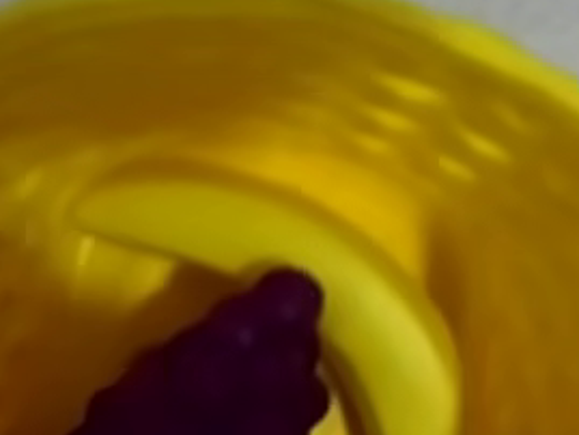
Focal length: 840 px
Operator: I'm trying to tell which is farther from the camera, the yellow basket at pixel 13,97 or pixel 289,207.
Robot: Pixel 289,207
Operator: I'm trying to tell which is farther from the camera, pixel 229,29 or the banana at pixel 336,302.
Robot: The banana at pixel 336,302
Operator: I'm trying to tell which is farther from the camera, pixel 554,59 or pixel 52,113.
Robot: Pixel 554,59
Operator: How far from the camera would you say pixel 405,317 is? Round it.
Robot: ~24cm
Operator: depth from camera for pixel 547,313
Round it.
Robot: ~21cm
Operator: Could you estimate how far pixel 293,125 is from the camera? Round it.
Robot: ~23cm
